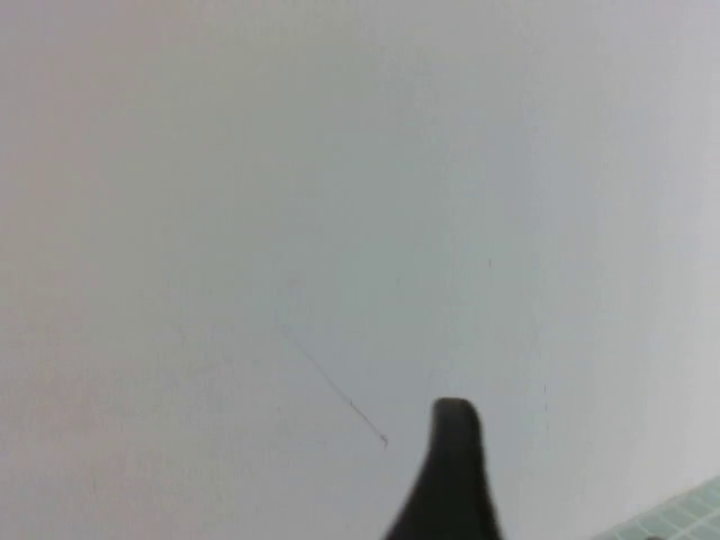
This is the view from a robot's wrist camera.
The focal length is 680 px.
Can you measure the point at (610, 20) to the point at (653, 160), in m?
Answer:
The distance from the point at (610, 20) to the point at (653, 160) is 0.152 m.
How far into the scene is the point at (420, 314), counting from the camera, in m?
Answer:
Looking through the camera, the point at (420, 314) is about 0.535 m away.
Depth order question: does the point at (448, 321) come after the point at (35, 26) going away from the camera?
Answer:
Yep.
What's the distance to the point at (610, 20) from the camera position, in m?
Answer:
Measured from the camera, the point at (610, 20) is 0.576 m away.
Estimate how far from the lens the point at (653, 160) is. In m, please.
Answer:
The distance between the lens and the point at (653, 160) is 0.661 m.
